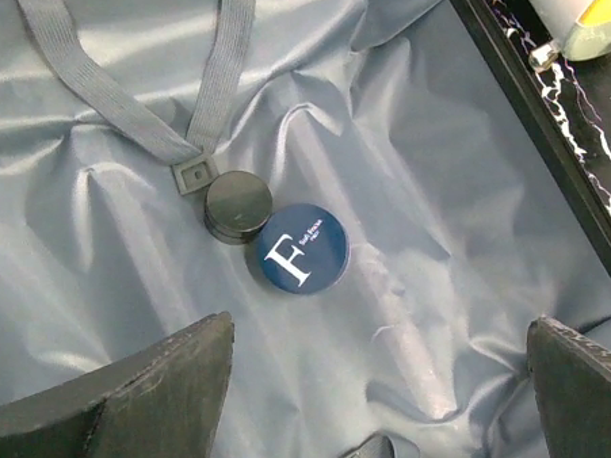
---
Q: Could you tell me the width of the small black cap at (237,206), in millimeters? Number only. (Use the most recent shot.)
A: 44
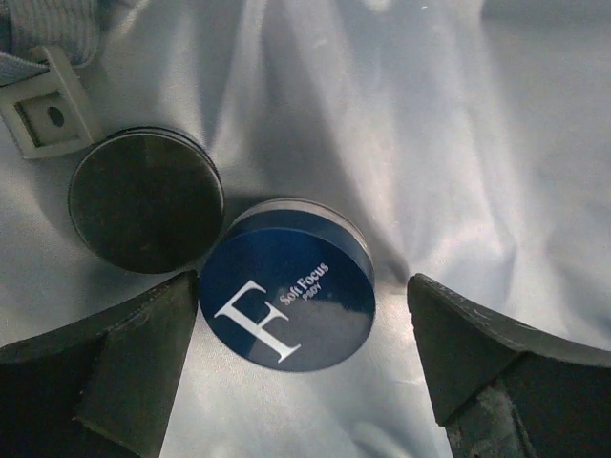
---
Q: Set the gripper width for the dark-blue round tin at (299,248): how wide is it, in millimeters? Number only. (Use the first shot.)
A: 62
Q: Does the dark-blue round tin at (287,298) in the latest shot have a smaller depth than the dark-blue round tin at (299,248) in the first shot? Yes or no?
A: Yes.
